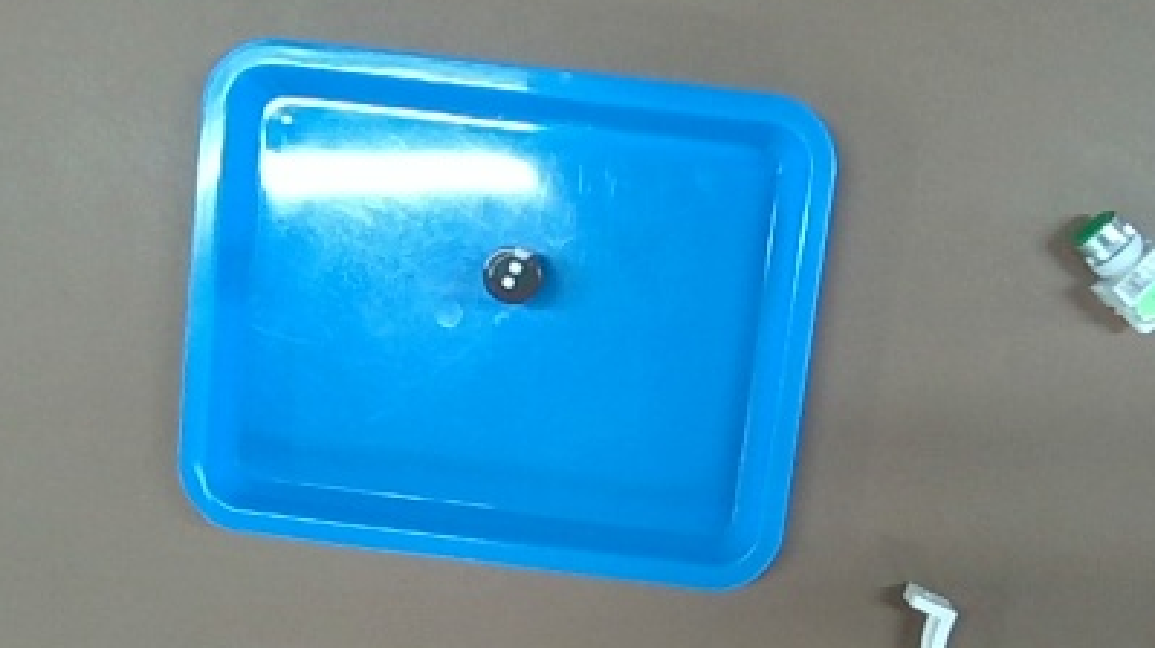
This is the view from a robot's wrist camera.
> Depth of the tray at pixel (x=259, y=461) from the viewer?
63.8 cm
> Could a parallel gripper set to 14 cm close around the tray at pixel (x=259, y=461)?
no
